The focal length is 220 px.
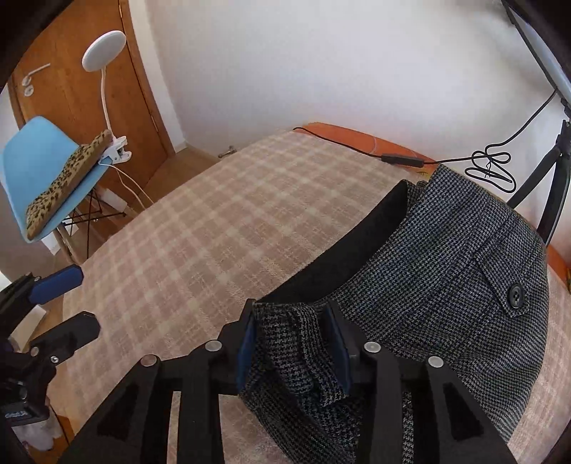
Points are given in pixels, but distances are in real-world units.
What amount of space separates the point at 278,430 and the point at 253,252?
15.0 centimetres

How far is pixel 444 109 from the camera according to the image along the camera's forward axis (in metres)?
0.23

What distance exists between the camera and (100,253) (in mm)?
240

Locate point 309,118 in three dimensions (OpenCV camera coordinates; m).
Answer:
(0.048, -0.304, 0.461)

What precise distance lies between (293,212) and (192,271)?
11.8cm

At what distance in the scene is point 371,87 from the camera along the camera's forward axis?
29.9 centimetres

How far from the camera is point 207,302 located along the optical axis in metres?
0.18

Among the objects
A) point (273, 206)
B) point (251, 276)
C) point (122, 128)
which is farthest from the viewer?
point (122, 128)

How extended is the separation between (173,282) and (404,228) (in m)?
0.21

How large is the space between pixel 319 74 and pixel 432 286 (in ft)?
1.47

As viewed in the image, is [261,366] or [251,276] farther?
[251,276]

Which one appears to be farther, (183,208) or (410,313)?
(183,208)

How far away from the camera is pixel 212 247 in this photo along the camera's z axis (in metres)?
0.21

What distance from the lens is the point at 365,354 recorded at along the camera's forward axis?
6.9cm

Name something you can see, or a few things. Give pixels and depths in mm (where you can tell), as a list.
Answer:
- grey houndstooth pants (446, 286): 118 mm
- plaid bed cover (213, 232)
- clip lamp (103, 46)
- blue chair (46, 171)
- buttoned back pocket (514, 296)

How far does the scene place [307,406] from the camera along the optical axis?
0.306 feet

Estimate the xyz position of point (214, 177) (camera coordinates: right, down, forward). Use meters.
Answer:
(-0.108, -0.101, 0.298)

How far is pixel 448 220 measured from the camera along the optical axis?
130 mm
